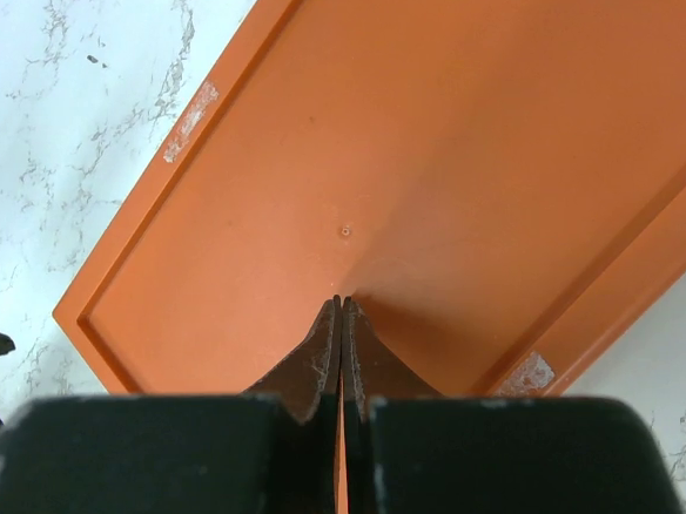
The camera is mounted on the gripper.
Q1. Camera-to-spot at (65, 379) range in cm?
A1. 40.6 centimetres

Q2. What's the range from the camera to the spot at (169, 79) in cm?
A2. 36.8 centimetres

Q3. When you look at this photo, can you tell me which of the two, the spot at (648, 366) or the spot at (350, 269), is positioned farther away from the camera that took it?
A3. the spot at (648, 366)

Q4. Any idea how far the spot at (371, 189) is from the spot at (350, 269) in cm?
A4. 2.7 centimetres

Q5. In three-dimensional space, how far apart are the spot at (320, 350) and the spot at (130, 304) in cm?
A5. 12.0 centimetres

Q6. What's the distance from my viewpoint to the spot at (130, 304) in cm?
A6. 19.0 centimetres

Q7. Could you estimate how far the spot at (371, 189) is from the camera in cm?
A7. 14.9 centimetres

Q8. How far from the camera would you say the spot at (320, 350) is in cm?
A8. 10.2 centimetres

